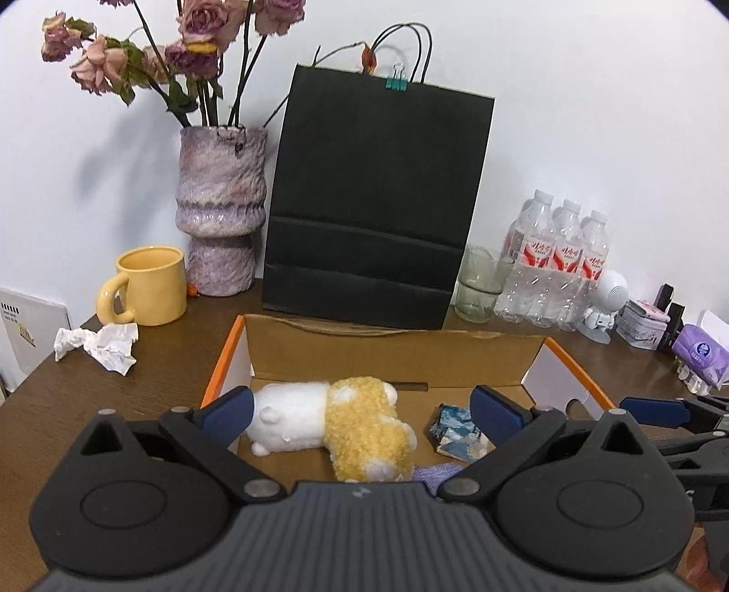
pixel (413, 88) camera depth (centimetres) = 36.0
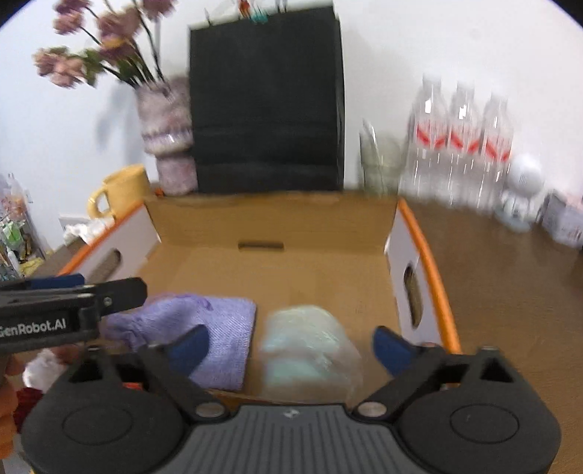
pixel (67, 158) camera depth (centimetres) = 75.5
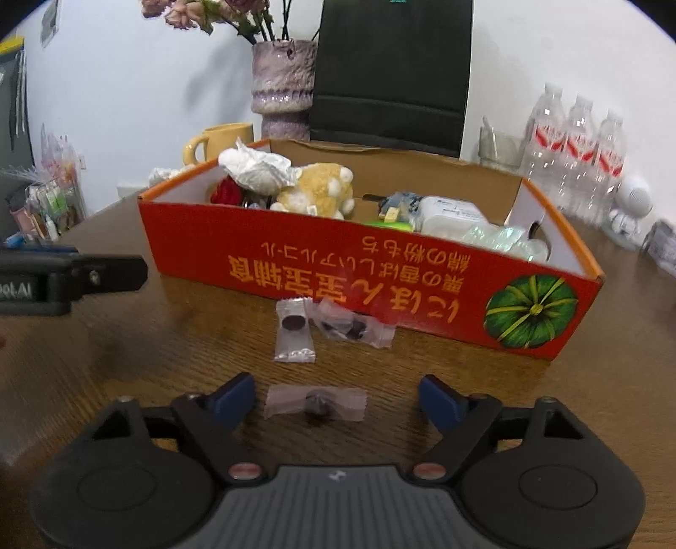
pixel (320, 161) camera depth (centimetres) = 37.4
